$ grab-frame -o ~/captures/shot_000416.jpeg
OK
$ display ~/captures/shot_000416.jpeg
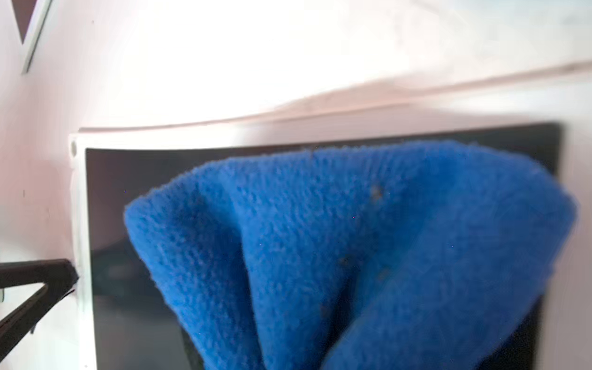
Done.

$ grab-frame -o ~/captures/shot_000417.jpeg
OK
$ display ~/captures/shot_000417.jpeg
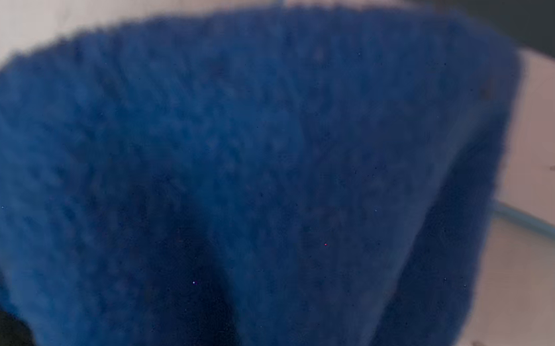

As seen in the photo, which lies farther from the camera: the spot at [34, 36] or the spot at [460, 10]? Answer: The spot at [34, 36]
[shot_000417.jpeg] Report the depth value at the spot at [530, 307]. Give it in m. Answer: 0.111 meters
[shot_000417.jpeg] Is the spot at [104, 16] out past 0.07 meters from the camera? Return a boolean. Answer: True
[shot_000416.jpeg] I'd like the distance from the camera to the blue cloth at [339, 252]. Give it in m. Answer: 0.071 meters
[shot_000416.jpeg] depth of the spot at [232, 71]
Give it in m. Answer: 0.119 meters
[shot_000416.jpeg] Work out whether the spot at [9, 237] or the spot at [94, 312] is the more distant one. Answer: The spot at [9, 237]
